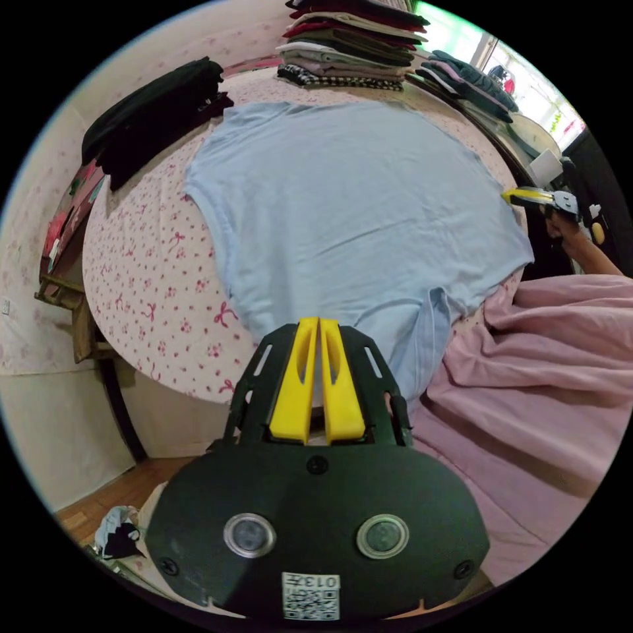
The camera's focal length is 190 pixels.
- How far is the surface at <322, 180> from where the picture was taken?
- I'd say 7.5in.
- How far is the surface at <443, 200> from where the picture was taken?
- I'd say 7.5in.
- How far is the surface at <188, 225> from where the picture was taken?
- I'd say 7.4in.
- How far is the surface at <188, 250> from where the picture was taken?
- I'd say 7.2in.
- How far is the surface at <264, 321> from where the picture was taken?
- I'd say 6.9in.
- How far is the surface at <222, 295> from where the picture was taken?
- I'd say 7.0in.
